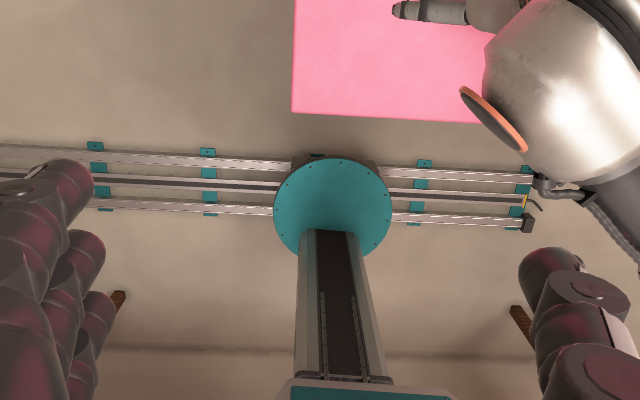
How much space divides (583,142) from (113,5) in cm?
163.3

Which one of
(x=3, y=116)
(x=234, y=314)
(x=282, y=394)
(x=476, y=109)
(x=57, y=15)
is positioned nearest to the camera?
(x=476, y=109)

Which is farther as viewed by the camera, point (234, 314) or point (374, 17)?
point (234, 314)

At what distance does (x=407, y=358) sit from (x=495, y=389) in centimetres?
42.1

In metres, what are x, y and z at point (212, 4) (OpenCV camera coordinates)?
(-0.373, -0.678, 1.455)

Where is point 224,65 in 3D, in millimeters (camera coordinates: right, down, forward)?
(-350, -493, 1539)

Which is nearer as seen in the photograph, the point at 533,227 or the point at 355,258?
the point at 355,258

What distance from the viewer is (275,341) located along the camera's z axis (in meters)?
2.082

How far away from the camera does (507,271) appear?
76.56 inches

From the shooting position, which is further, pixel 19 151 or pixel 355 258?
pixel 19 151

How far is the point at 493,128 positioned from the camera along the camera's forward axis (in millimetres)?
224

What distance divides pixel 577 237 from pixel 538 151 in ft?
6.446

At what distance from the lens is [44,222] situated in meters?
0.090

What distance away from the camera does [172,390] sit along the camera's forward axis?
6.098 feet

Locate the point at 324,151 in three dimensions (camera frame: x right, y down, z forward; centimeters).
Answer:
(1.8, -19.5, 168.4)

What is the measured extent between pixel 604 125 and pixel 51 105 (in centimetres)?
182.5

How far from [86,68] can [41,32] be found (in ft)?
0.583

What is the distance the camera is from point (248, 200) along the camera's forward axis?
1.764 metres

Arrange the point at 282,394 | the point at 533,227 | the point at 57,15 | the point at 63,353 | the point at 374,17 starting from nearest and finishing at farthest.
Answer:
the point at 63,353, the point at 282,394, the point at 374,17, the point at 57,15, the point at 533,227

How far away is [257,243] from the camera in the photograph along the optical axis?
1.850m

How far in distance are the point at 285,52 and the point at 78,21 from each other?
72.6 centimetres

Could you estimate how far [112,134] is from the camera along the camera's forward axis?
5.359ft

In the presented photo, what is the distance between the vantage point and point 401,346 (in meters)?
2.116
